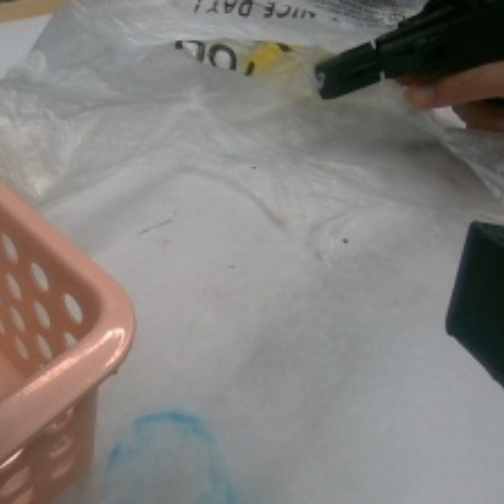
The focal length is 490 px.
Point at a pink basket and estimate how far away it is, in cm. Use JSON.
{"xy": [46, 280], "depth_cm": 13.5}
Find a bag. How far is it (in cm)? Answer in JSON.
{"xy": [214, 145], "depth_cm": 32.2}
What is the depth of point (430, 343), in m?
0.229
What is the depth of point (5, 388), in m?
0.185
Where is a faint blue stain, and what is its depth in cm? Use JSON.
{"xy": [176, 473], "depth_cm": 17.3}
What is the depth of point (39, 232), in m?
0.130
